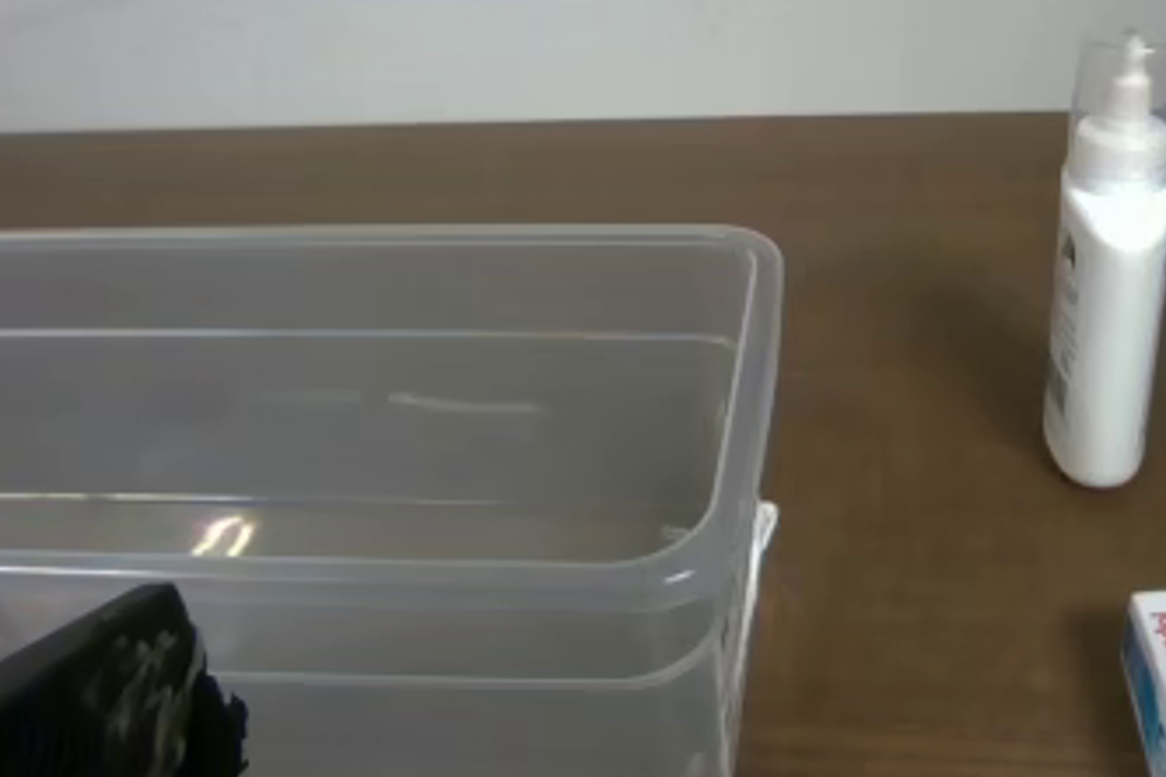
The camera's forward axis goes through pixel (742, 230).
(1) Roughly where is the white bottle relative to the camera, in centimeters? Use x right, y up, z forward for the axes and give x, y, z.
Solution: (10.4, 0.8, 31.0)
